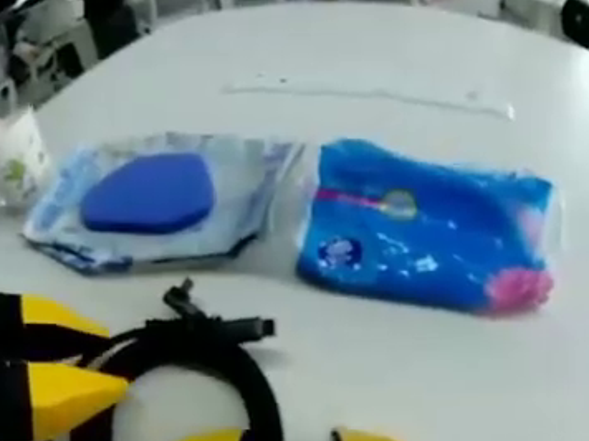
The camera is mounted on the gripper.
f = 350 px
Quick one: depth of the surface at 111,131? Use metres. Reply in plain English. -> The surface at 111,131 lies at roughly 0.342 meters from the camera.
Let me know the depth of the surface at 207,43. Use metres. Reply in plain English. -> Along the camera's viewing axis, the surface at 207,43 is 0.553 meters out.
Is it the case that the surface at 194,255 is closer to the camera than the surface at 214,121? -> yes
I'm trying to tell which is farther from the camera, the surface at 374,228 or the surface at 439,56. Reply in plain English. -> Between the surface at 374,228 and the surface at 439,56, the more distant from the lens is the surface at 439,56.
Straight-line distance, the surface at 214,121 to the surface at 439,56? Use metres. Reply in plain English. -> From the surface at 214,121 to the surface at 439,56 it is 0.311 meters.
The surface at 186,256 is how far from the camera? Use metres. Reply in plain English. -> Measured from the camera, the surface at 186,256 is 0.180 meters away.
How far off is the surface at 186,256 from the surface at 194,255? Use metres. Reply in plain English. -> A string stretched from the surface at 194,255 to the surface at 186,256 would measure 0.005 meters.
